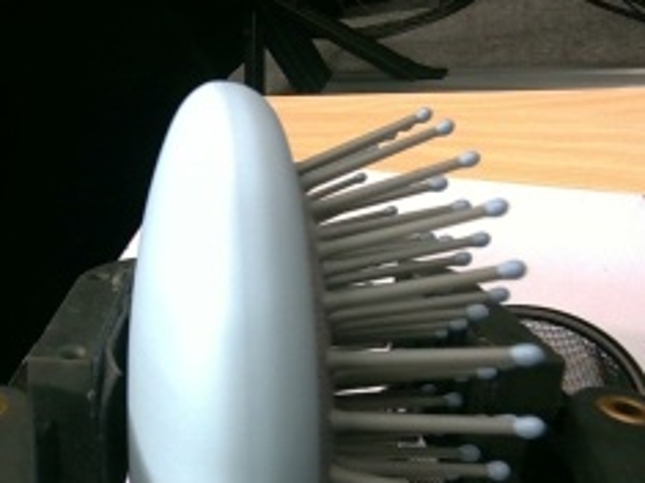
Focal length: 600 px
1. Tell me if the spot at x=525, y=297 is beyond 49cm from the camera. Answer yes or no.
no
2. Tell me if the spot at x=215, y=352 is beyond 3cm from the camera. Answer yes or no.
yes
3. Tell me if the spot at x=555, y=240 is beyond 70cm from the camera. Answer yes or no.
no
